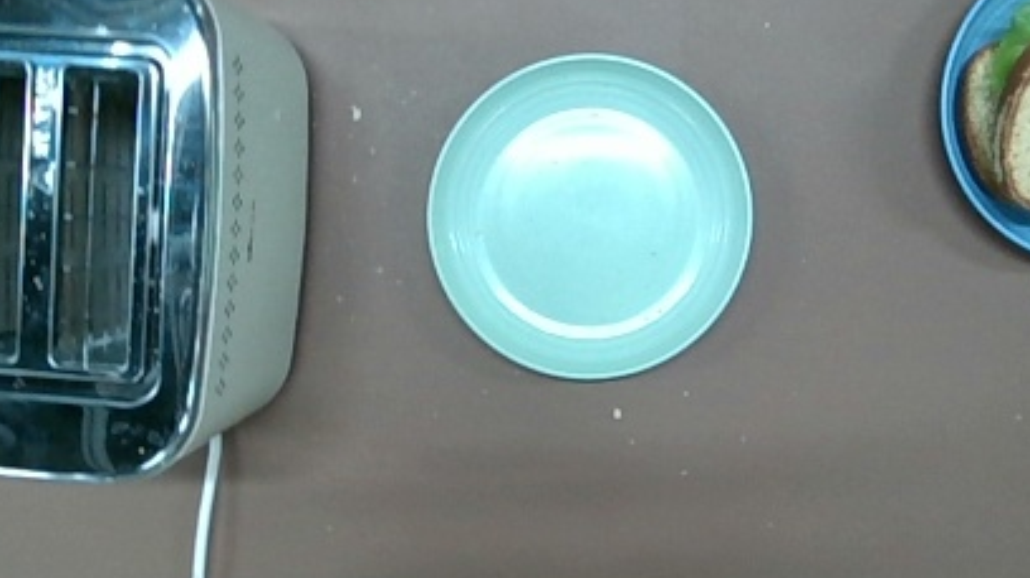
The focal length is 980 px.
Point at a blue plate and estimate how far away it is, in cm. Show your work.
Position in the image: (591, 188)
Edge pixels: (427, 217), (751, 217)
Apparent span = 751 − 427 = 324 px
True span ≈ 19.9 cm
Depth = focal length × true span ÷ apparent span = 980 × 19.9 ÷ 324 = 60.2 cm
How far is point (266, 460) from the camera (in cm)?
64.1
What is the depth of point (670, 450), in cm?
63.6
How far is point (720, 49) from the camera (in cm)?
61.6
